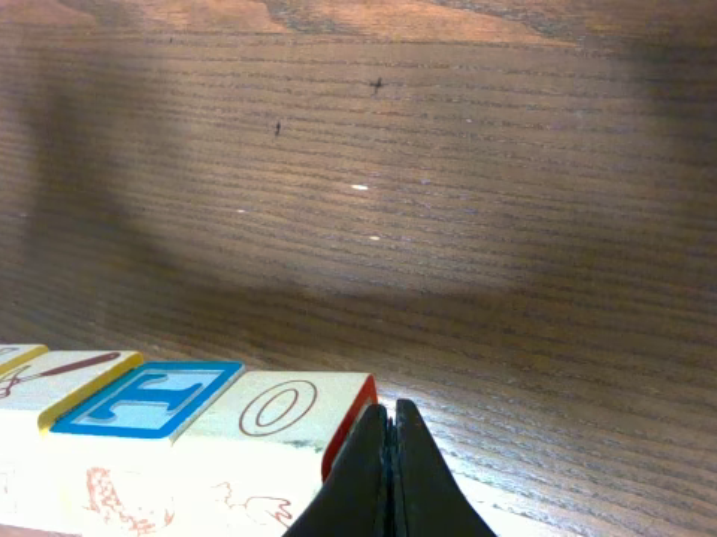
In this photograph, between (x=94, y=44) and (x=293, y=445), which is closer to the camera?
(x=293, y=445)

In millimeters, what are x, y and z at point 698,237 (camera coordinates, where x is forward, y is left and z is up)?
(130, -95, 9)

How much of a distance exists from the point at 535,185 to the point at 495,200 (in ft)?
0.042

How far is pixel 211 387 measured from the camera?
4.29 inches

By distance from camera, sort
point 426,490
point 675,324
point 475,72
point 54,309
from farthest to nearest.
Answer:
point 54,309 > point 475,72 > point 675,324 > point 426,490

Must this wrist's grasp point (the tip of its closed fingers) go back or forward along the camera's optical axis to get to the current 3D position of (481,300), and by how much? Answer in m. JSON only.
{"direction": "forward", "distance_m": 0.052}

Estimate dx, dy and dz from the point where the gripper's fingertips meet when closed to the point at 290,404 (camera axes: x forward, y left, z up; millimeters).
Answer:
(3, 17, 7)

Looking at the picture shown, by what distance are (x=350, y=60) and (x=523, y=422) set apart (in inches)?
5.22

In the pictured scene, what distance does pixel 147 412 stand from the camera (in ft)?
0.337

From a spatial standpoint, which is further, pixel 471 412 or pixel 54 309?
pixel 54 309

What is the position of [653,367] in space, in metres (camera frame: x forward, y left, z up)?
(0.130, -0.082, -0.027)

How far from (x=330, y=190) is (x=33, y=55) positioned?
16.1 centimetres

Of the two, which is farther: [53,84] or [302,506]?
[53,84]

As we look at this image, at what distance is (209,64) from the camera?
189mm

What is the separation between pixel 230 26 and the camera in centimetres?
18.8

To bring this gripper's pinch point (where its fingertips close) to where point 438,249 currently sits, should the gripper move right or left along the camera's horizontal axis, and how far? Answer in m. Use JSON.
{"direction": "right", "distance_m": 0.022}

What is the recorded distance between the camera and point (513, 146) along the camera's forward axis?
0.149 metres

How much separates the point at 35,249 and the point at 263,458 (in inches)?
6.86

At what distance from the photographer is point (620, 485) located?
130 millimetres

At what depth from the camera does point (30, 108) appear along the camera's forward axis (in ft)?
0.712

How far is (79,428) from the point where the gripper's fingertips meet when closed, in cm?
6.0

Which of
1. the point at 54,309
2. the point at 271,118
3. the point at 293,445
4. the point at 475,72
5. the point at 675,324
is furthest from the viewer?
the point at 54,309

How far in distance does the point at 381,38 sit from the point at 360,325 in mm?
100

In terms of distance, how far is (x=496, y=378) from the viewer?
0.469 feet

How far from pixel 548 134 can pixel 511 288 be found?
0.160 ft

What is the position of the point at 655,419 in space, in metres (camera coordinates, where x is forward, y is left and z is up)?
(0.129, -0.081, -0.042)

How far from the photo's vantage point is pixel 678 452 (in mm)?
126
